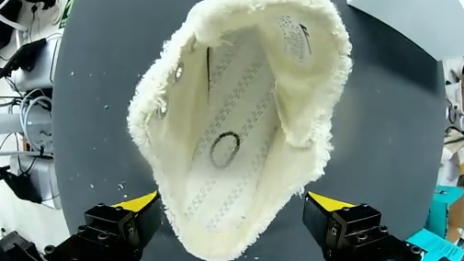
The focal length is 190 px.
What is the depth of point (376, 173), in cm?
20.0
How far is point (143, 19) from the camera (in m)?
0.16
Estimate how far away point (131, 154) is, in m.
0.17
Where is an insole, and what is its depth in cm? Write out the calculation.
Location: (234, 142)
Edge pixels: (204, 124), (273, 136)
Size in pixels = √((273 − 204)² + (136 − 124)²) = 70 px
Real size ≈ 6.0 cm
Distance = focal length × real size / size in pixels = 190 × 6.0 / 70 = 16.3 cm
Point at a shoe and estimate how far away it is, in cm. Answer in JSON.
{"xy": [232, 108], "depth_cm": 16.2}
